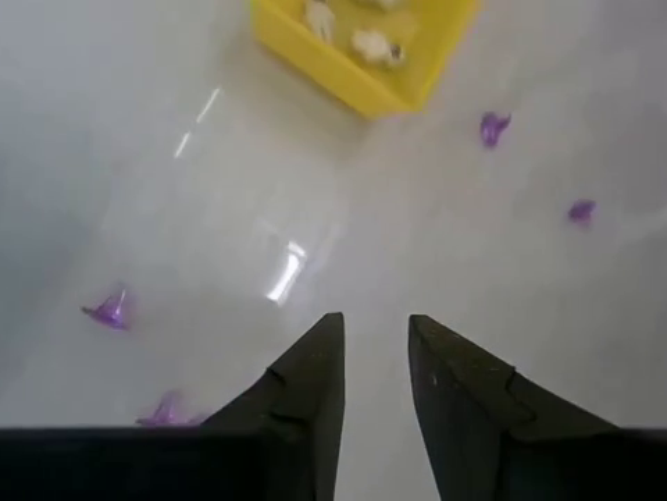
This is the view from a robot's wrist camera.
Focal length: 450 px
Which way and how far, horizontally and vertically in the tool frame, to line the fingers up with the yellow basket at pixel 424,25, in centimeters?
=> Right by 4.7 centimeters and up by 9.7 centimeters
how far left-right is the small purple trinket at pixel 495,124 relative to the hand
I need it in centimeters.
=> Right by 10.3 centimeters
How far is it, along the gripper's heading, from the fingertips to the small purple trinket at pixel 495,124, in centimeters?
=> 24.0 centimeters
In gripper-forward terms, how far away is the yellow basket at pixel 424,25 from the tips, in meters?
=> 0.238 meters
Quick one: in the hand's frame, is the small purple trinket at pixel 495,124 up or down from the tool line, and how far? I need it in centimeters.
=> Up by 3.3 centimeters
